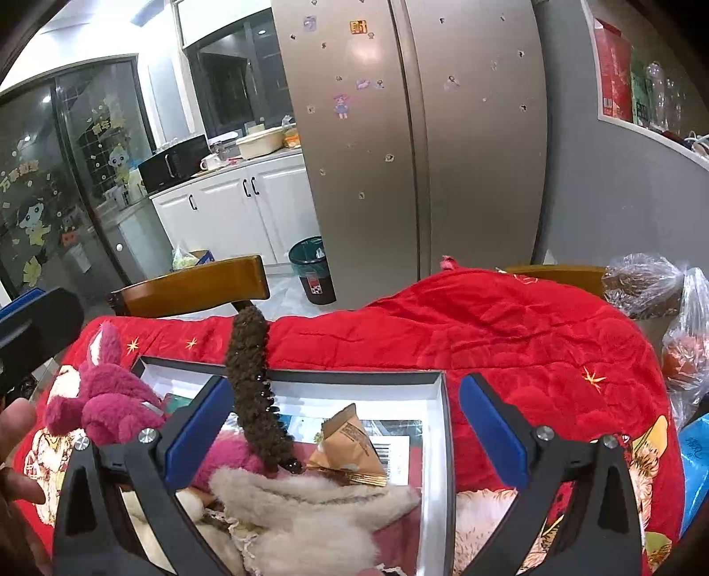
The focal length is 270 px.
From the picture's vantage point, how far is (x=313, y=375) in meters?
0.201

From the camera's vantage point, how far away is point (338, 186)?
0.944 metres

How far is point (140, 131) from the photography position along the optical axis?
4.487 ft

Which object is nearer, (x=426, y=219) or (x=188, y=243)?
(x=426, y=219)

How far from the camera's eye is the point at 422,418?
0.604 feet

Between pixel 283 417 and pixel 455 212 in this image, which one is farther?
pixel 455 212

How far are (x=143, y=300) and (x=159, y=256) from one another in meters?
1.744

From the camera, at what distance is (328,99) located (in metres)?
0.730

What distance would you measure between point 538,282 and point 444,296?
0.122 metres

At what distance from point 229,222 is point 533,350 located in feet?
5.687

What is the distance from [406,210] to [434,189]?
131 mm

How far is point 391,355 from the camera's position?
9.64 inches

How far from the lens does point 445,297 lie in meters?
0.259

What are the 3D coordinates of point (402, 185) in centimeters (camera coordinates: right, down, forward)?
(19.7, -39.4, 89.7)

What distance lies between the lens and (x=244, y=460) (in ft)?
0.505

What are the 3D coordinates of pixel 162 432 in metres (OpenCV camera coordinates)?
(-0.060, 0.044, 0.065)

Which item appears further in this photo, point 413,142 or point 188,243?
point 188,243
